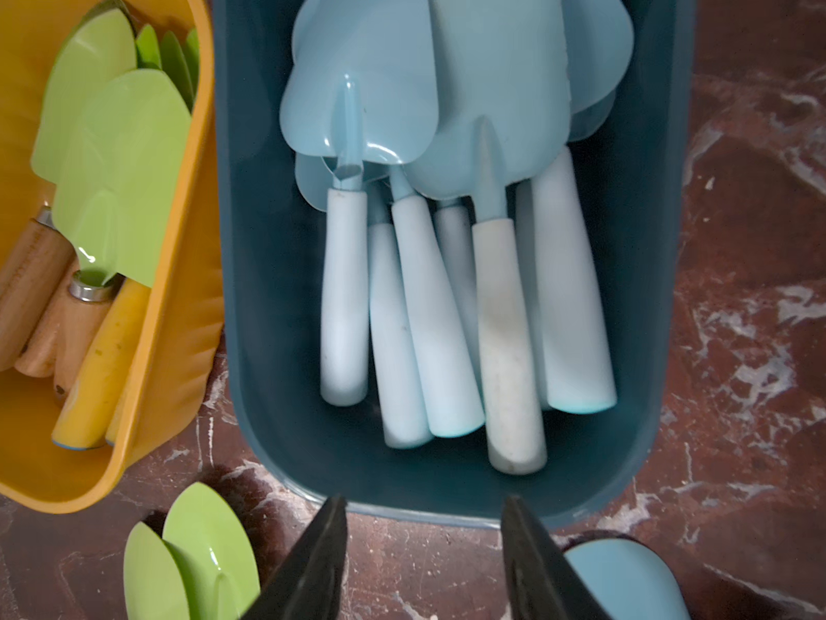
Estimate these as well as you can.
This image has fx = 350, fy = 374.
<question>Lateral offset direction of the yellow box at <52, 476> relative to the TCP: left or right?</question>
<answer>left</answer>
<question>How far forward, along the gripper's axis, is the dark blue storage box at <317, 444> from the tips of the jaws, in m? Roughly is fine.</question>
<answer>~0.06 m</answer>
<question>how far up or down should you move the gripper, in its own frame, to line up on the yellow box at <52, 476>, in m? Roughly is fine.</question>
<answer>0.07 m down</answer>
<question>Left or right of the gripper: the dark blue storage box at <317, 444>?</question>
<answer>left</answer>
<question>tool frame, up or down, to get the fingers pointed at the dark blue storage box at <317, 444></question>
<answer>down</answer>
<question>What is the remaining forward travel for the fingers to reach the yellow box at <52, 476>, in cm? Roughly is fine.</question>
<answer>~6 cm</answer>
